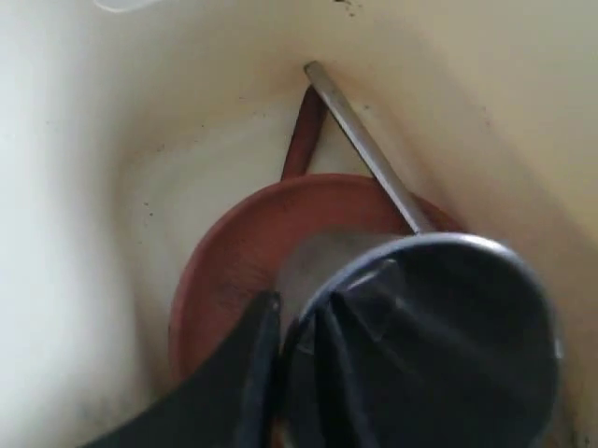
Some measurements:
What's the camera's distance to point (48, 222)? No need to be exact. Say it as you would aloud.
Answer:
Six inches.
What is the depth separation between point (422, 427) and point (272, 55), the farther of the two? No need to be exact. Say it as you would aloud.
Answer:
Seven inches.
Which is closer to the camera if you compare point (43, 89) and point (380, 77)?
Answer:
Point (43, 89).
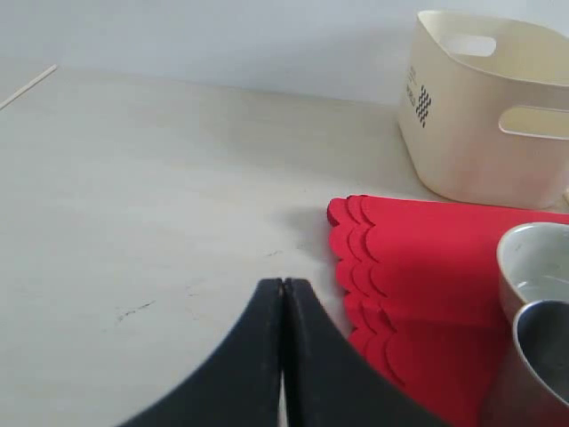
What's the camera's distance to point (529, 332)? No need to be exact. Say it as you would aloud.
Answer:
Ten inches.
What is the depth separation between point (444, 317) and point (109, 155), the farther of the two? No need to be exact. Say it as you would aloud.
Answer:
Six inches.
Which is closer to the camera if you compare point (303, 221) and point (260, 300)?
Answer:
Point (260, 300).
